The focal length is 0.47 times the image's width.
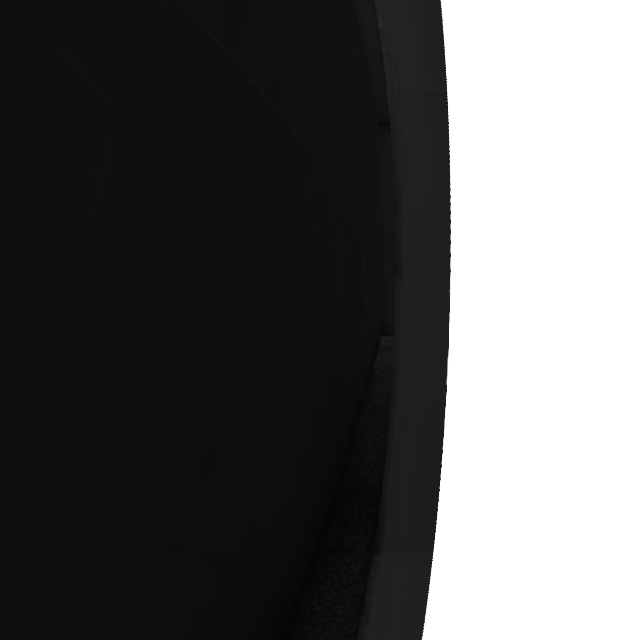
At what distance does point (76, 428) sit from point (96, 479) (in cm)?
4.5

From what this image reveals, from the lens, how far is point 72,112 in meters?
0.12

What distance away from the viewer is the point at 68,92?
11.1 cm

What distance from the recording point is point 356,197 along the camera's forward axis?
1491mm

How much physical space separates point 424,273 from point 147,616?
374 millimetres

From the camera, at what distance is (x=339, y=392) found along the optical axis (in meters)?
1.14

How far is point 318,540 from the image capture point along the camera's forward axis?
882mm

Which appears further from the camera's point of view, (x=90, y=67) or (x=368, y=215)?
(x=368, y=215)

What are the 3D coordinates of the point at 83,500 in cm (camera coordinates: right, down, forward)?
(-17.1, 13.0, 14.3)

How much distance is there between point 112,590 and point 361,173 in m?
2.01

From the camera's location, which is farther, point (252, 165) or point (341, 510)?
point (341, 510)

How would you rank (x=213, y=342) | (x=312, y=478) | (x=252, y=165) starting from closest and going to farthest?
(x=213, y=342) < (x=252, y=165) < (x=312, y=478)

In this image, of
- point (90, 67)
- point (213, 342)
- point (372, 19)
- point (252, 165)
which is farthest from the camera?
point (372, 19)

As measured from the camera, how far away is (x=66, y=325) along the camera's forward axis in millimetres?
149

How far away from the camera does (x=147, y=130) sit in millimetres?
195

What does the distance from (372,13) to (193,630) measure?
3.77 m

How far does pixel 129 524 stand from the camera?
181mm

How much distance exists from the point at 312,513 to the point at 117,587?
0.75 m

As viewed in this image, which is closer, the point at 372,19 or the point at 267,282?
the point at 267,282

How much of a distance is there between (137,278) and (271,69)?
461 mm

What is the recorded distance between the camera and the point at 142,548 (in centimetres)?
18.7

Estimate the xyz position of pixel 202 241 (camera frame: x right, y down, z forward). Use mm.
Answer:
(-125, -84, 299)

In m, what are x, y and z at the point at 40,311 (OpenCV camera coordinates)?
(-0.170, -0.005, 0.129)
